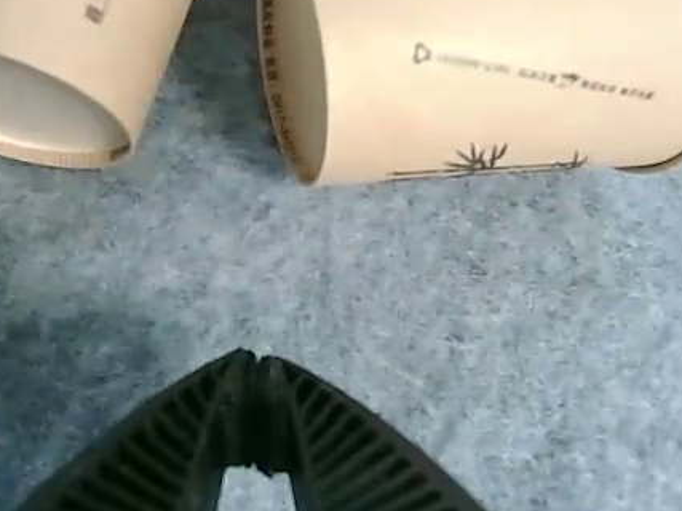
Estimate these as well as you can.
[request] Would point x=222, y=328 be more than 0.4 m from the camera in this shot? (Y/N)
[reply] N
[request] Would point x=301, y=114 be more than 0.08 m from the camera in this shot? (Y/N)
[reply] Y
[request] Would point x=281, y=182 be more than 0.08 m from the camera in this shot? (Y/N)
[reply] Y
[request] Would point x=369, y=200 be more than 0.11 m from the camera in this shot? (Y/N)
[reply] Y
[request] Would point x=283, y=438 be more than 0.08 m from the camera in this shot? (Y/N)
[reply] Y
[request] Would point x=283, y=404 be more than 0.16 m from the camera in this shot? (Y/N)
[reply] N
